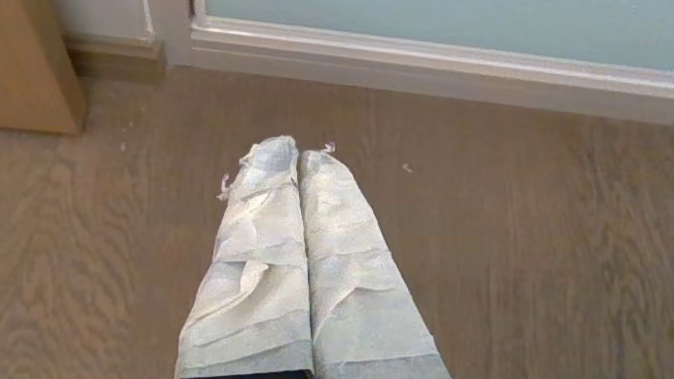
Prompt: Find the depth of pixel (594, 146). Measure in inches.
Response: It's 36.0 in away.

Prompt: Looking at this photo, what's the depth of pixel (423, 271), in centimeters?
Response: Depth: 79.8 cm.

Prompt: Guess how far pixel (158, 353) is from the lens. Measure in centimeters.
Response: Looks like 69.8 cm.

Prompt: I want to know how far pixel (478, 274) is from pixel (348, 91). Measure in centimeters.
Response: Around 29.6 cm, point to point.

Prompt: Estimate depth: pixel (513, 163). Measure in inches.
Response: It's roughly 34.8 in from the lens.

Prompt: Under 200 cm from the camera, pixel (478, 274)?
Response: Yes.

